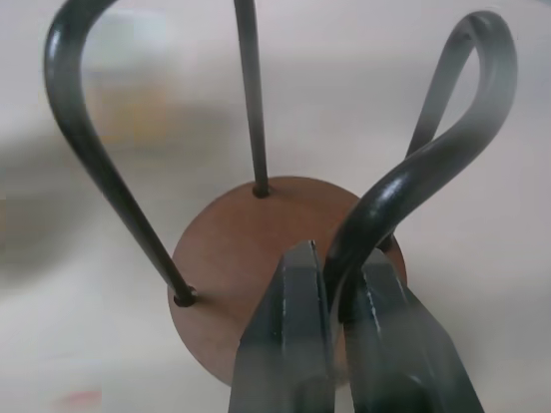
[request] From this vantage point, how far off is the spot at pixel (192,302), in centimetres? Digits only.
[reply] 12.7
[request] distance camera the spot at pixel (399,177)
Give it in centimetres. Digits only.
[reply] 6.3
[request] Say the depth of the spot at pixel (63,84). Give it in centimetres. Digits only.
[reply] 7.5
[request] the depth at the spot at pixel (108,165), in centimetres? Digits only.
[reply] 8.4
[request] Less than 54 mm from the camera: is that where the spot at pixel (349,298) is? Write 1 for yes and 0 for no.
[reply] 0
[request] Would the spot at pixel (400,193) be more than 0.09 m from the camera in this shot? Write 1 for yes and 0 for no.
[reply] 0
